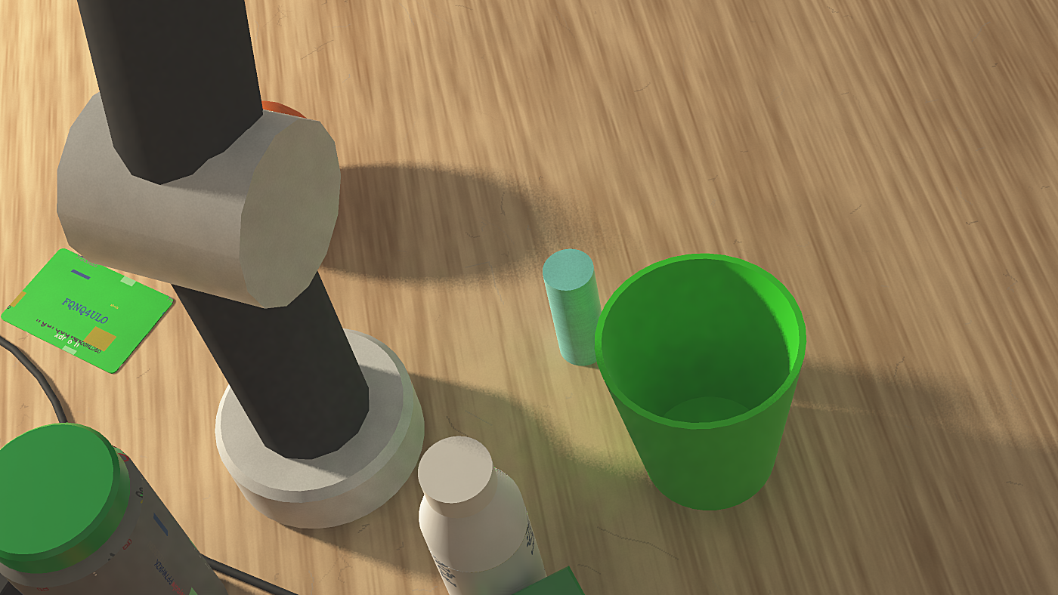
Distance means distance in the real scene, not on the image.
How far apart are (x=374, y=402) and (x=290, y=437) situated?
0.048m

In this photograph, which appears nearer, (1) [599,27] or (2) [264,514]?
(2) [264,514]

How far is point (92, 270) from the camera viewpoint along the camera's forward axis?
825mm

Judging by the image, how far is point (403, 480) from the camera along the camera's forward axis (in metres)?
0.712

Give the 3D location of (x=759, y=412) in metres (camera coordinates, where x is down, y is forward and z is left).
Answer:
(0.047, 0.600, -0.094)

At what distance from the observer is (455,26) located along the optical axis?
2.949 feet

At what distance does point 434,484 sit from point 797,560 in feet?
0.613

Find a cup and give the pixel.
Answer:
(703, 371)

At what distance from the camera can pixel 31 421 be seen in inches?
30.39

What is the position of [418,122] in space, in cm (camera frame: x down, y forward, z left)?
(-10.2, 85.7, 6.4)

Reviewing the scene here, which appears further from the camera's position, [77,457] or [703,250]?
[703,250]

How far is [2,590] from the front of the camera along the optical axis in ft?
2.129

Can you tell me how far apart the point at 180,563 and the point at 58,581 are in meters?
0.064

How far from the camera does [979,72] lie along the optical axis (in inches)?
32.22

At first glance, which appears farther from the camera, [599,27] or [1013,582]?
[599,27]

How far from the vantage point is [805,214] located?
778 mm

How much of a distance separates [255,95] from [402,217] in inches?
10.85

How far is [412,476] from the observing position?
2.363 ft

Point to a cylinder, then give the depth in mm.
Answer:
(573,303), 699 mm
